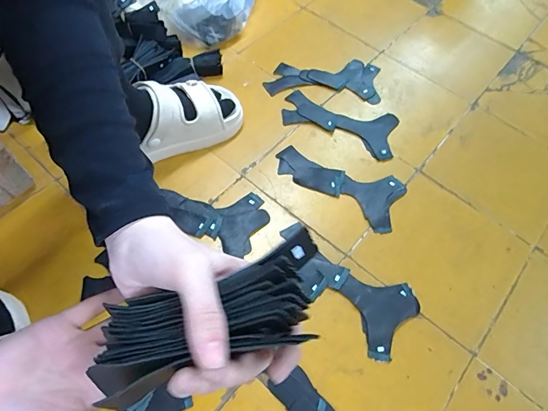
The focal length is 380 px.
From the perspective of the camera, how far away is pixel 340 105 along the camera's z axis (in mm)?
678

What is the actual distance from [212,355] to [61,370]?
0.480ft

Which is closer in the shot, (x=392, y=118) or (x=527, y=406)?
(x=527, y=406)

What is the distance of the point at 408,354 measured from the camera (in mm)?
473

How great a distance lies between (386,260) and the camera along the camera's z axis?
537 millimetres

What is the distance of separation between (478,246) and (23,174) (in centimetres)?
65.6

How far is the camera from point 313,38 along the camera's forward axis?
2.516 ft

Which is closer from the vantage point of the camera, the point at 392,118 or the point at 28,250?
the point at 28,250

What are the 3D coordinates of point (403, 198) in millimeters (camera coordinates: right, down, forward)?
(200, -11, 586)

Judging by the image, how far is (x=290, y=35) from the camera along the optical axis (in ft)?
2.55

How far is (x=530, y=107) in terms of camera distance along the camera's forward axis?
0.69 m

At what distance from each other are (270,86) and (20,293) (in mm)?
502

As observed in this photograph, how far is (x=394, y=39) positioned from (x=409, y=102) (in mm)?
176

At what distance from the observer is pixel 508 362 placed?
0.48 m

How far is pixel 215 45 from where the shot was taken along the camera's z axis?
0.72 meters

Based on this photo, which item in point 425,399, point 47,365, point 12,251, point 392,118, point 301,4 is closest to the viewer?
point 47,365

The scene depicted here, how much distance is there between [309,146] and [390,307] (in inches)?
11.25

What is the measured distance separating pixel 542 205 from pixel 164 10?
717mm

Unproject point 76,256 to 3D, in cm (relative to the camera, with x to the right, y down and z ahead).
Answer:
(-27.0, 6.9, 51.8)

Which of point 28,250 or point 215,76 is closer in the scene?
point 28,250

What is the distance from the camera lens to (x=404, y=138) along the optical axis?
2.118ft

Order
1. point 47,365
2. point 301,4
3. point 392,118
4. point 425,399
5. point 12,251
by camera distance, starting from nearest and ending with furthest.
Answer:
1. point 47,365
2. point 425,399
3. point 12,251
4. point 392,118
5. point 301,4

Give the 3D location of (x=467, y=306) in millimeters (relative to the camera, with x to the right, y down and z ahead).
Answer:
(260, 136, 510)
